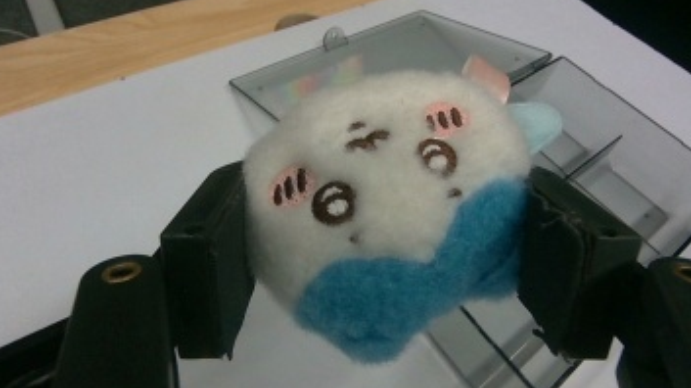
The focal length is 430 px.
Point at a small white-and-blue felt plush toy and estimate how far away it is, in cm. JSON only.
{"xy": [386, 171], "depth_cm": 7.0}
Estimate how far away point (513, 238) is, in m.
0.078
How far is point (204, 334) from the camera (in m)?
0.074
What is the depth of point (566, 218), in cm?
6.9
